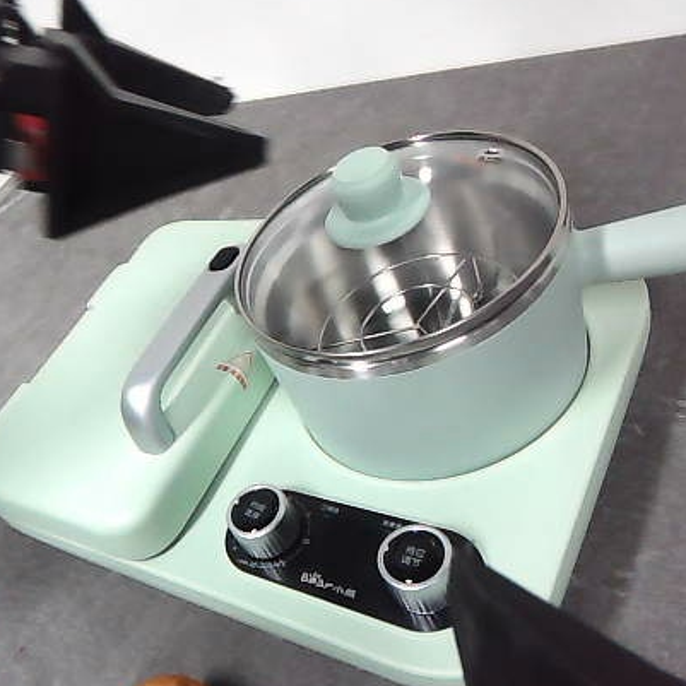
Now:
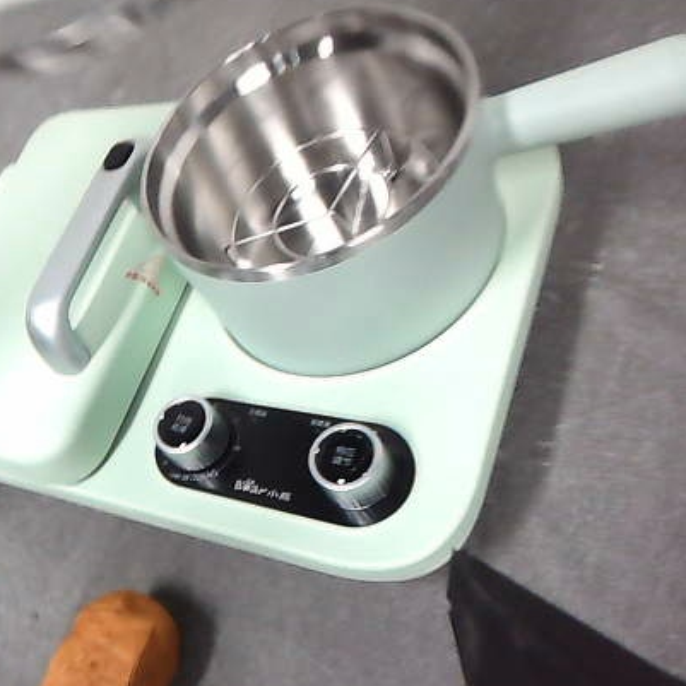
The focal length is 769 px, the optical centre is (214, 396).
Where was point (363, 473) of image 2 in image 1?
[432, 575]
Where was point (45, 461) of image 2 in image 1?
[118, 533]
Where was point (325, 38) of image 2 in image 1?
[425, 168]
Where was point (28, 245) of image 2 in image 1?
[128, 335]
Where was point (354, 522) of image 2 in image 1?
[419, 627]
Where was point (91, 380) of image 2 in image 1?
[173, 460]
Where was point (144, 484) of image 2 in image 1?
[211, 567]
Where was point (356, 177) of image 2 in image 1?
[444, 295]
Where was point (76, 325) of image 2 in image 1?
[165, 408]
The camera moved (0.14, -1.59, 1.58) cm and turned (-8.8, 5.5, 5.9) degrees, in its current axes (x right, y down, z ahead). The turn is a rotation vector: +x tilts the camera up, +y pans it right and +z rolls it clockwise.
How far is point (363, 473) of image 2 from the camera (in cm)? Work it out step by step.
In image 1: (432, 575)
Lens distortion: small
Corrected for the turn = (432, 575) rotated by (8.8, -5.5, -5.9) degrees = (361, 433)
Disparity in y = 433 - 473 = -40 px
Pixels from centre = 433 - 396 = 37 px
Depth = (focal length * move down - pixels from centre * move ahead) / disparity = (769 * (-1.59) - 37 * 1.58) / (-40) = (-1222.71 - 58.46) / (-40) = -1281.17 / (-40) = 32.0 cm
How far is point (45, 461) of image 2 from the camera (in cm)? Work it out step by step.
In image 1: (118, 533)
Lens distortion: small
Corrected for the turn = (118, 533) rotated by (8.8, -5.5, -5.9) degrees = (53, 428)
Disparity in y = 428 - 461 = -33 px
Pixels from centre = 428 - 396 = 32 px
Depth = (focal length * move down - pixels from centre * move ahead) / disparity = (769 * (-1.59) - 32 * 1.58) / (-33) = (-1222.71 - 50.56) / (-33) = -1273.27 / (-33) = 38.6 cm
